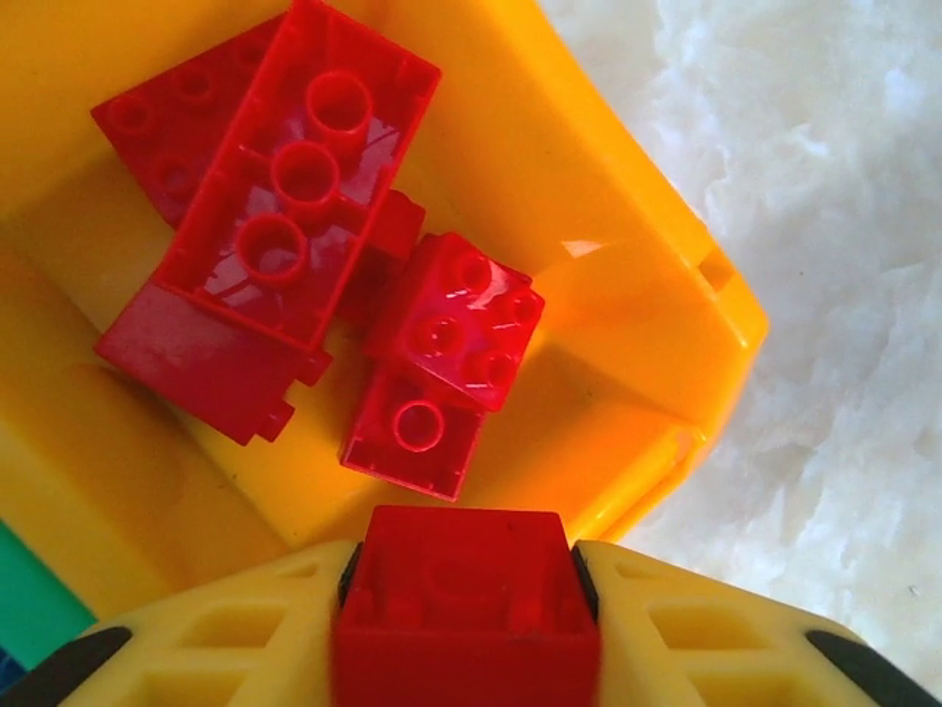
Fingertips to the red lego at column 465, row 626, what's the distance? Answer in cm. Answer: 2.2
